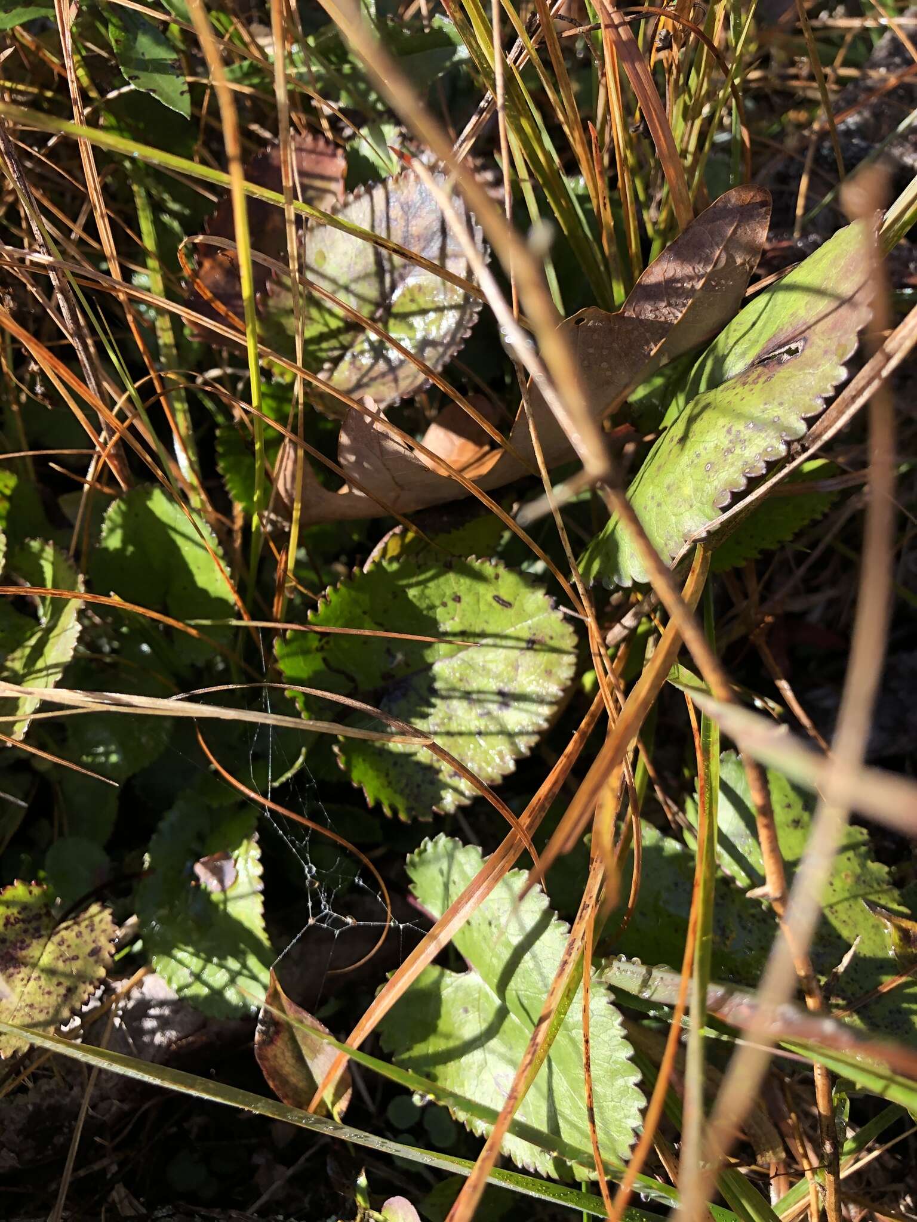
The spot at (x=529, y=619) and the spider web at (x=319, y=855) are 59 millimetres apart.
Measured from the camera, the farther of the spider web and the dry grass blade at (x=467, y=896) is the spider web.
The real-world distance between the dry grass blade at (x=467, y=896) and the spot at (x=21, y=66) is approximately 179 millimetres.
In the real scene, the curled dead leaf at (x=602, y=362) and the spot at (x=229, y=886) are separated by 111 millimetres, point to point.
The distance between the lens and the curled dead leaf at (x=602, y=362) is 190 millimetres.
